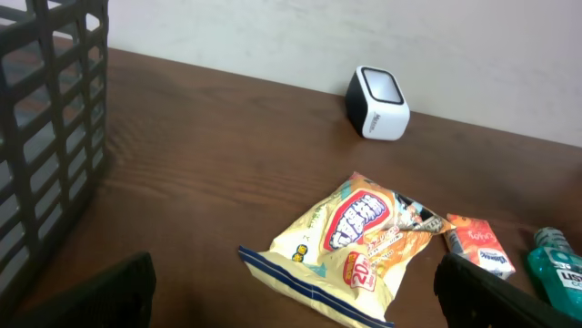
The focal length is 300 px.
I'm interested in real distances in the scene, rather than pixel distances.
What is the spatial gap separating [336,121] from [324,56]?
141 mm

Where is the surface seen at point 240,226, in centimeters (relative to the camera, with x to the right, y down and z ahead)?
(-5.4, 6.3, 30.2)

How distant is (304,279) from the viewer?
227 mm

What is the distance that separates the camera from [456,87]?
649mm

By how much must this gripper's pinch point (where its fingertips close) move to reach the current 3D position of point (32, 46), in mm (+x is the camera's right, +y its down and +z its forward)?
(-129, -92, 51)

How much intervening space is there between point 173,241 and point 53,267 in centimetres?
8.7

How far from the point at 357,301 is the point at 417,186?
0.29m

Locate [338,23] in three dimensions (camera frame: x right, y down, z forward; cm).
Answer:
(8.4, -26.1, 54.4)

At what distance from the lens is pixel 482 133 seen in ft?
2.26

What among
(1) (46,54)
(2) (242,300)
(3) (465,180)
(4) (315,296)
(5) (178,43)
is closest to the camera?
(1) (46,54)

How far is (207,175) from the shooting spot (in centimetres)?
34.5

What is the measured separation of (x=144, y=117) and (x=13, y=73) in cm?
27.7

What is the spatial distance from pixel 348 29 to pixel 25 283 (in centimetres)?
56.5

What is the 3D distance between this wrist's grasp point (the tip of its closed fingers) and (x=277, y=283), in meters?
0.16

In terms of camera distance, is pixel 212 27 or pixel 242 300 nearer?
pixel 242 300

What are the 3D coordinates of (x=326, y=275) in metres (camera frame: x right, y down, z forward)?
(0.028, 0.091, 0.242)

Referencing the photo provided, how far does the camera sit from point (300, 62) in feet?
1.91

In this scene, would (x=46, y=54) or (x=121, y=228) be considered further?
(x=121, y=228)

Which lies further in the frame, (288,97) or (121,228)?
(288,97)

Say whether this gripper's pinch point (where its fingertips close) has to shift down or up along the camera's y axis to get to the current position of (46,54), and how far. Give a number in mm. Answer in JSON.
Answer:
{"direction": "up", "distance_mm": 90}

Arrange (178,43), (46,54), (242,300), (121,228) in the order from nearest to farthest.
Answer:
1. (46,54)
2. (242,300)
3. (121,228)
4. (178,43)

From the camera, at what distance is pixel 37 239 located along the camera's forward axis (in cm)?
18.9

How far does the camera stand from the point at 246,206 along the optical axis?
0.33 meters

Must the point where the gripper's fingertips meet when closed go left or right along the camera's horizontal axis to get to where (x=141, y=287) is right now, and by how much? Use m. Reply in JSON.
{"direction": "left", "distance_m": 0.045}

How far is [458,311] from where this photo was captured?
0.08 meters

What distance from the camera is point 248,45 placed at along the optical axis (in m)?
0.55

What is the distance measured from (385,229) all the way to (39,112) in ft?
0.92
